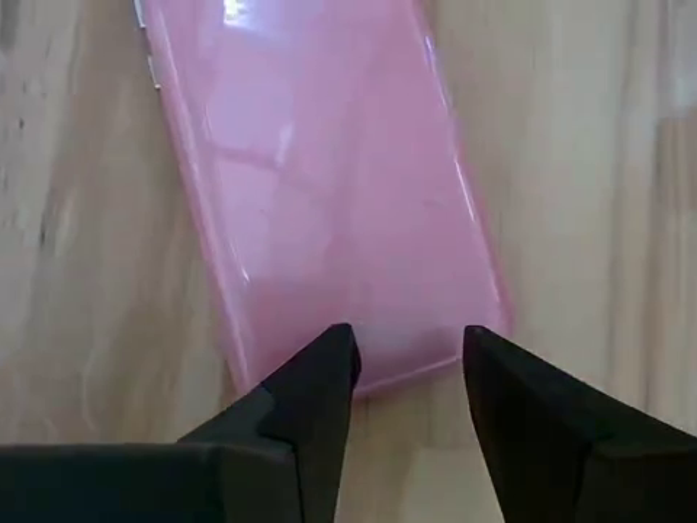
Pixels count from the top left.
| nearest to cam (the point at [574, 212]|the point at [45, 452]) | The point at [45, 452] |
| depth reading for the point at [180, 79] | 0.107 m |
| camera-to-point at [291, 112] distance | 0.110 m |
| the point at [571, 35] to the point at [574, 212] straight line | 0.051 m |
